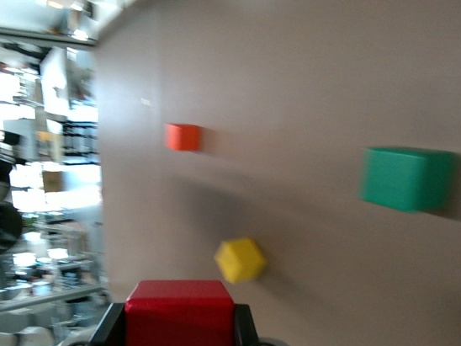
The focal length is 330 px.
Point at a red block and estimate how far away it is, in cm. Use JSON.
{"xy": [182, 136], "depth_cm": 64.2}
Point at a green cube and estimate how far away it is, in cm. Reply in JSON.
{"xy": [408, 180], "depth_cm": 26.4}
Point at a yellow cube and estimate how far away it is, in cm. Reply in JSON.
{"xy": [240, 258], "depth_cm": 50.2}
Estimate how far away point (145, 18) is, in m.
0.853
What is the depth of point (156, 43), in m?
0.808
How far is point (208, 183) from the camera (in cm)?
64.7
